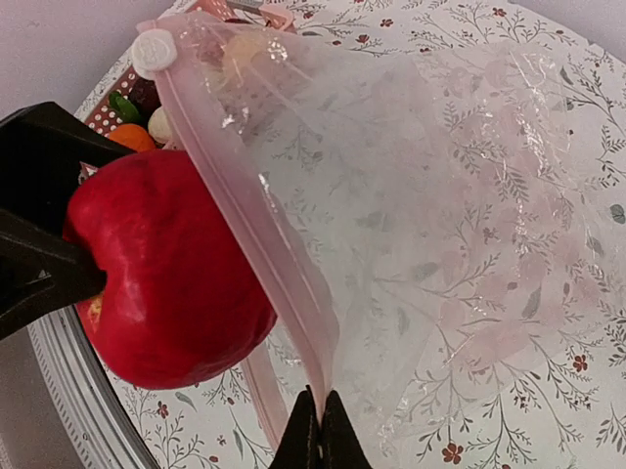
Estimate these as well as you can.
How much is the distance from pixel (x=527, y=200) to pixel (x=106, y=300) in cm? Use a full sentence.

The straight-line distance between pixel (x=527, y=200) and pixel (x=106, y=300) is 29.6 centimetres.

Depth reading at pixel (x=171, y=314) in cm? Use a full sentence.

The distance between the lens and pixel (x=171, y=314) is 7.3 centimetres.

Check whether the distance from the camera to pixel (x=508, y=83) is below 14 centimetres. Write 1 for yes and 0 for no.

0

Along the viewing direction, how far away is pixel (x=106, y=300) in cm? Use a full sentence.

The camera sees pixel (x=106, y=300) at a depth of 7.4 centimetres.

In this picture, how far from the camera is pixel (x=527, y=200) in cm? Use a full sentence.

From where the picture was taken, pixel (x=527, y=200) is about 24.5 centimetres away.

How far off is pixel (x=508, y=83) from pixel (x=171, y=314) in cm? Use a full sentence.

The distance separating pixel (x=171, y=314) and pixel (x=508, y=83) is roughly 35.5 centimetres.

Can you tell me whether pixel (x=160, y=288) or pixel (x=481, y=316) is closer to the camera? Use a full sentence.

From the camera's viewpoint, the closer of pixel (x=160, y=288) and pixel (x=481, y=316) is pixel (x=160, y=288).

